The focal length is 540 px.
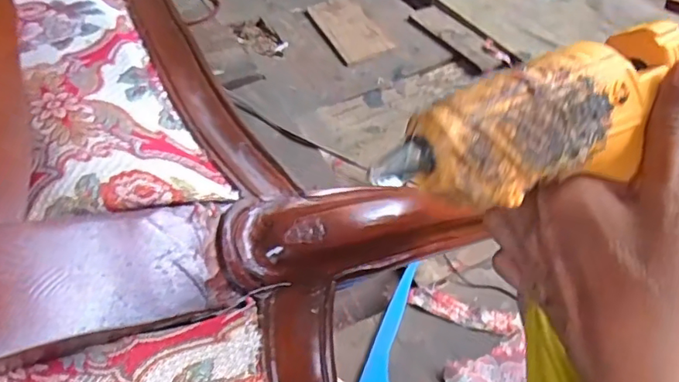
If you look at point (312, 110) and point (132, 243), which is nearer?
point (132, 243)

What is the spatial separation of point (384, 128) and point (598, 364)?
1.220 m

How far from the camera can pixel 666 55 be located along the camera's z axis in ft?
0.761

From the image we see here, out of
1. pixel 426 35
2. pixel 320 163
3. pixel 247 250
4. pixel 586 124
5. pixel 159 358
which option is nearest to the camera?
pixel 586 124

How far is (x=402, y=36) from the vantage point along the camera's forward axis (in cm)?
169.8

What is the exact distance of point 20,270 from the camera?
23.9 cm

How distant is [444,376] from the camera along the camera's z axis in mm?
826

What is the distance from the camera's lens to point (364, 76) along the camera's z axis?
157.4 cm

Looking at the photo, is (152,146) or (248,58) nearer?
(152,146)

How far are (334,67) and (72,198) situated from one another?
4.559ft

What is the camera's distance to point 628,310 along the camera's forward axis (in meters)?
0.195

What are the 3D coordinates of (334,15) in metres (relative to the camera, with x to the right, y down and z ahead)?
(-0.014, -0.587, 1.821)

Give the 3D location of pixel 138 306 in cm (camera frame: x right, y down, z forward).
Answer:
(-9.4, 5.4, 25.9)

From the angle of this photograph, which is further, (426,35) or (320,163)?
(426,35)

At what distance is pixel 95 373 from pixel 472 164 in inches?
8.08

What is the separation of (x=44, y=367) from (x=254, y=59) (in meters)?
1.530

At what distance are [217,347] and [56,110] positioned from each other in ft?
0.534

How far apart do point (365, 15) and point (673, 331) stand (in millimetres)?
1720

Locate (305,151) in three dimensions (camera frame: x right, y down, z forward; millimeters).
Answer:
(-81, -95, 1322)

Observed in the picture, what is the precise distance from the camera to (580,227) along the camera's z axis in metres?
0.217

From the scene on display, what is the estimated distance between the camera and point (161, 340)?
27.0cm

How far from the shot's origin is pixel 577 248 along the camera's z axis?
21.5 cm

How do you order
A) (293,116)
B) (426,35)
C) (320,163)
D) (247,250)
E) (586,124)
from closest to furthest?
(586,124) → (247,250) → (320,163) → (293,116) → (426,35)
